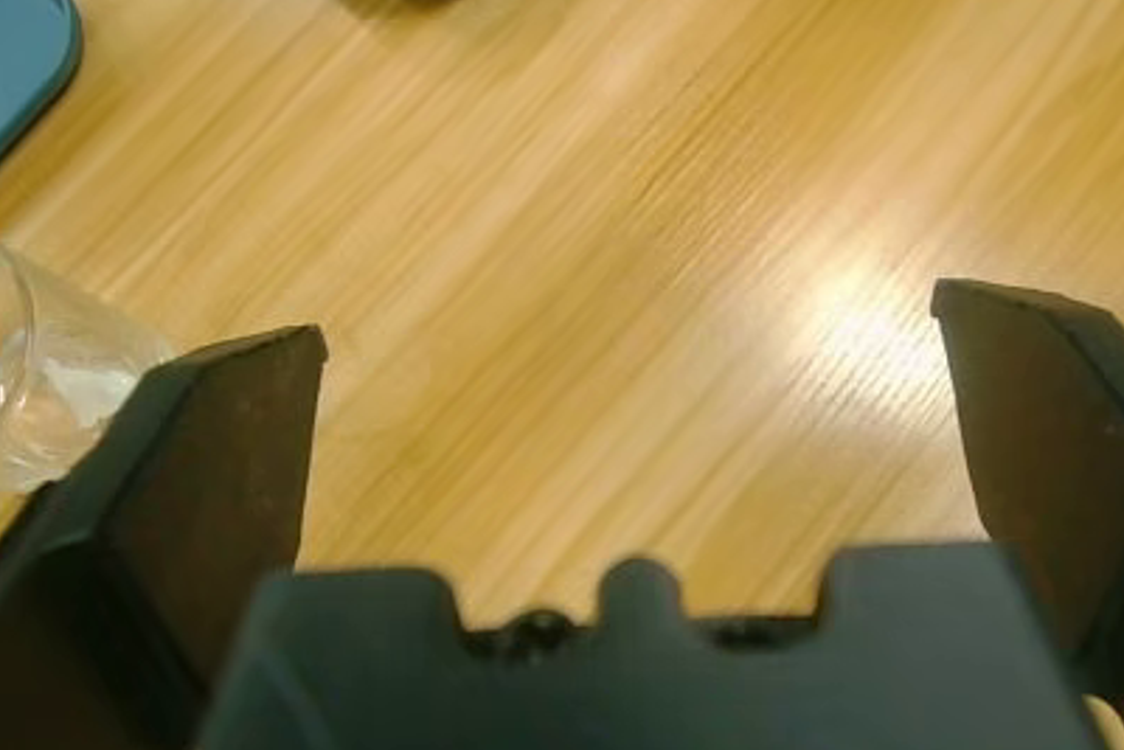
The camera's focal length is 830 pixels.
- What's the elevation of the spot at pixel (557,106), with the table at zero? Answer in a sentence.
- Its height is 0.0 inches.
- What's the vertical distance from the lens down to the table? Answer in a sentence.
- The camera is at 11.6 inches.
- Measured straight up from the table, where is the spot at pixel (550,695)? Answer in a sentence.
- Its height is 9.5 inches.
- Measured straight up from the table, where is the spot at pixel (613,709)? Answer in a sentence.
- It's 9.5 inches up.
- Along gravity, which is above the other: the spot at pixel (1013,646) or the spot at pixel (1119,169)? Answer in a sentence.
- The spot at pixel (1013,646) is higher.
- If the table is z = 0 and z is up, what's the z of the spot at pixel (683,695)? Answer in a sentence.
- Its height is 9.5 inches.
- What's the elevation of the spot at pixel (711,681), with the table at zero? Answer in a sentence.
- Its height is 9.5 inches.
